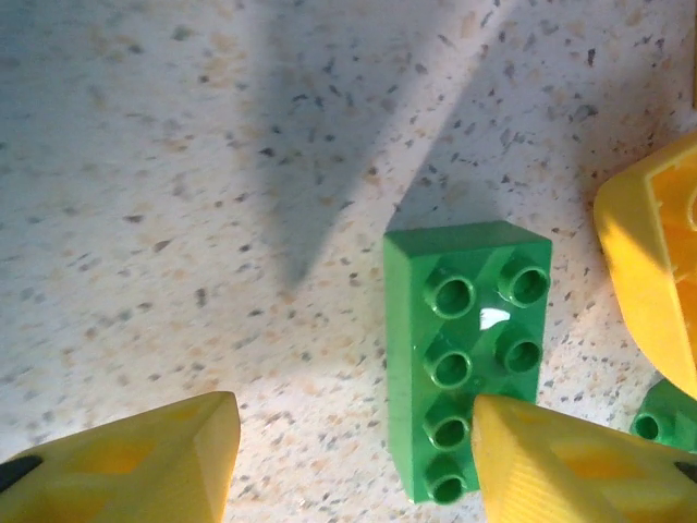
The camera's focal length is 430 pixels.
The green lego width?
about 3.5 cm

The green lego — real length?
about 6.7 cm

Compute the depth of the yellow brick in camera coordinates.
about 9.4 cm

